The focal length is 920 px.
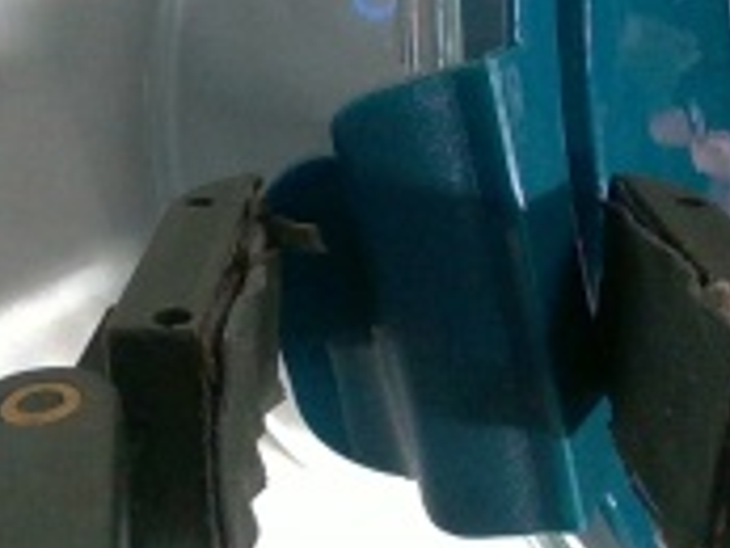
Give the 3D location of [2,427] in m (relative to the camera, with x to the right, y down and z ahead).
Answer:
(-0.026, 0.011, 0.066)

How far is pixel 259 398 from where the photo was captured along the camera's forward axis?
88 millimetres

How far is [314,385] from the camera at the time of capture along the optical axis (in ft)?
0.356

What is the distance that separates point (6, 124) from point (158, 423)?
66 millimetres

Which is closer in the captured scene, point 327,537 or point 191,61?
point 191,61

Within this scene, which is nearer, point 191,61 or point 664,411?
point 664,411

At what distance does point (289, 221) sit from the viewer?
100 millimetres

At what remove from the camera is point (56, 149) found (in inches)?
5.11

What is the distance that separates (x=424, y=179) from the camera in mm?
87

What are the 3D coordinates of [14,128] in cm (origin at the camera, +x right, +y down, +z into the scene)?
(-4.8, -2.0, 12.4)

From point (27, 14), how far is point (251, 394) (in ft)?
0.241

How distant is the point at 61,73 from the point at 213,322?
0.070m

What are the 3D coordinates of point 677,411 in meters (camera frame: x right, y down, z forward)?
(0.026, 0.011, 0.078)

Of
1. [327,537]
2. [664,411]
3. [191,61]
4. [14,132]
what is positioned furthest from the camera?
[327,537]

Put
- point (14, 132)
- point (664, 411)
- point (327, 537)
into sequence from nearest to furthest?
point (664, 411)
point (14, 132)
point (327, 537)

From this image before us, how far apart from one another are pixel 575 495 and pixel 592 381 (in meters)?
0.012

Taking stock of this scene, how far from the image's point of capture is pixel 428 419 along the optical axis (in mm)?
91

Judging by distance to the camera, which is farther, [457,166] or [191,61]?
[191,61]

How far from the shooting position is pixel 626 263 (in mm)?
90

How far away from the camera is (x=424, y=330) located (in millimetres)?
90

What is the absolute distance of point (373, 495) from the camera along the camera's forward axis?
0.642 ft

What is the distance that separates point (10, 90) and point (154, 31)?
29mm

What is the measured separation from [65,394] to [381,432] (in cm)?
4.4
